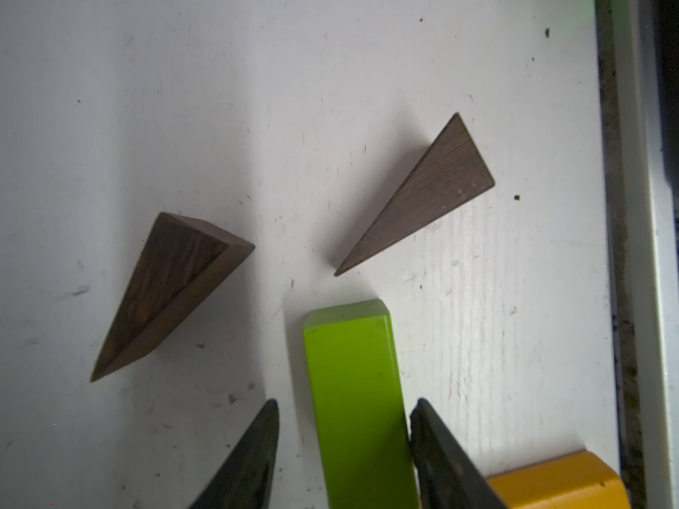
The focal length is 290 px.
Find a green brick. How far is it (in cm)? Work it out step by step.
Position in the image: (348, 333)
Edges: (316, 416), (402, 403)
Size in pixels = sqrt((402 - 316)^2 + (416 - 403)^2) = 87 px
True size: about 3.0 cm
Distance from the camera = focal length * true size / size in pixels = 290 * 3.0 / 87 = 10.0 cm
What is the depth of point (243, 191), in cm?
12.4
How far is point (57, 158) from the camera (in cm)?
12.7
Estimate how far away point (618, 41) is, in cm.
12.1
